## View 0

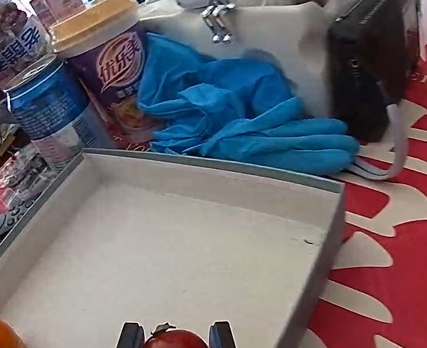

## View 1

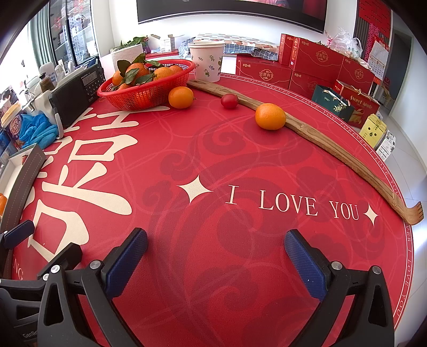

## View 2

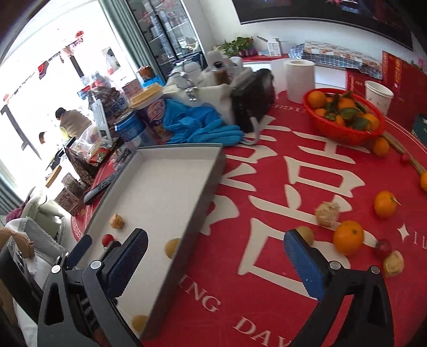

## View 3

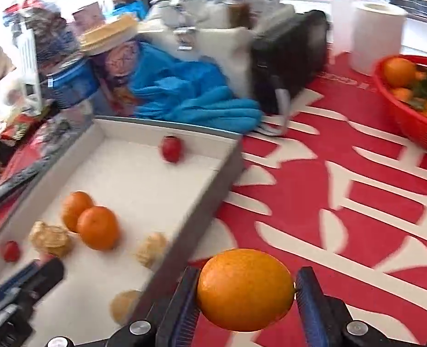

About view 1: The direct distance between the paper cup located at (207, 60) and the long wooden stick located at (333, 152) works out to 253 mm.
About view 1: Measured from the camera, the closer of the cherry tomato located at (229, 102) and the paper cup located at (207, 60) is the cherry tomato.
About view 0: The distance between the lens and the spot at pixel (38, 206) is 245 mm.
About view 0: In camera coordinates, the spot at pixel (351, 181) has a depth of 219 mm.
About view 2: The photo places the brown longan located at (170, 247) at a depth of 172 mm.
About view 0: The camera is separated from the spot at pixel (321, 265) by 150 mm.
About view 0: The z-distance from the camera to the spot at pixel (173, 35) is 279 mm.
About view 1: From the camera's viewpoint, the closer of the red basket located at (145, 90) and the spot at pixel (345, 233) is the spot at pixel (345, 233).
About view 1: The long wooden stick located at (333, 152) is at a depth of 160 mm.
